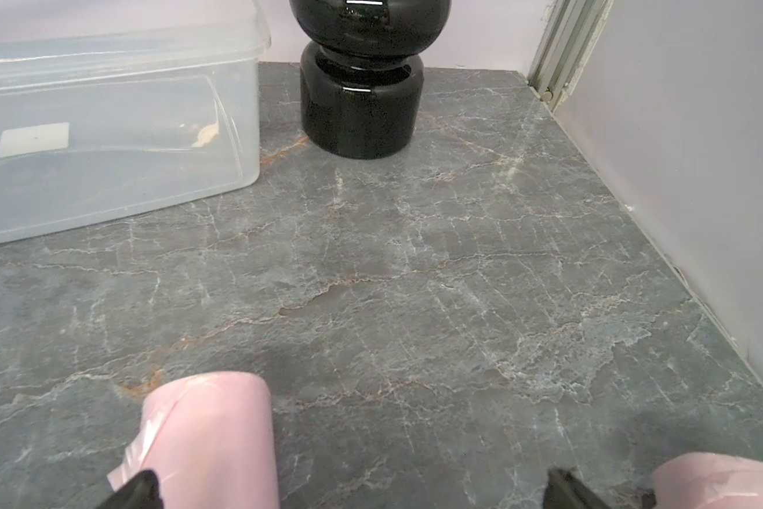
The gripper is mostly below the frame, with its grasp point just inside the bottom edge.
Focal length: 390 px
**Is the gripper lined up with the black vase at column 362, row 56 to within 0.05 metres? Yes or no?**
no

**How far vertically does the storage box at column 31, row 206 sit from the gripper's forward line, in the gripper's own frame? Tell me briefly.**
Roughly 0.026 metres up.

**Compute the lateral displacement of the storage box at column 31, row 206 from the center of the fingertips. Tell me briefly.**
Approximately 0.170 metres to the left.

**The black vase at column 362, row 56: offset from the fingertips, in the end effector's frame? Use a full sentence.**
The gripper should go 0.007 metres to the right, 0.093 metres up and 0.208 metres forward.

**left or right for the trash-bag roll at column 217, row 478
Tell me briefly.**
Left, no doubt.

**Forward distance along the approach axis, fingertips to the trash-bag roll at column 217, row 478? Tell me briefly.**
Close to 0.018 metres.

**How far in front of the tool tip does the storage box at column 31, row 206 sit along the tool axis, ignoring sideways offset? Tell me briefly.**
About 0.137 metres along the axis.

